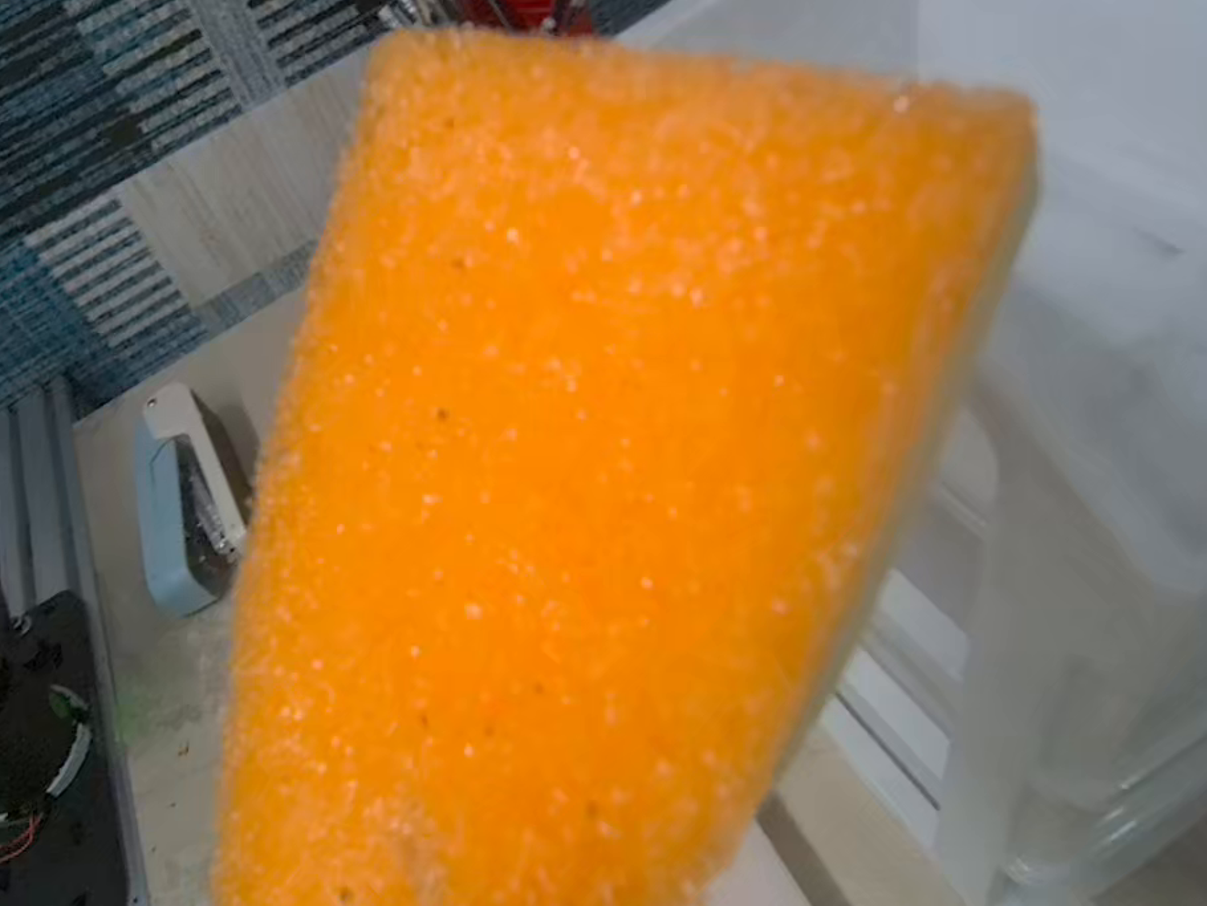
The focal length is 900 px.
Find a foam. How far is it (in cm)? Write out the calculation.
Position in the image: (594, 528)
Opposite edges: (261, 486), (850, 645)
Apparent span = √((850 - 261)² + (645 - 486)²) = 610 px
Actual span ≈ 6.7 cm
Distance = focal length · actual span / apparent span = 900 · 6.7 / 610 = 9.9 cm
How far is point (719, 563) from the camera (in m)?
0.088
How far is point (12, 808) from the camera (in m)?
0.460
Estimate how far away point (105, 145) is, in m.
0.632
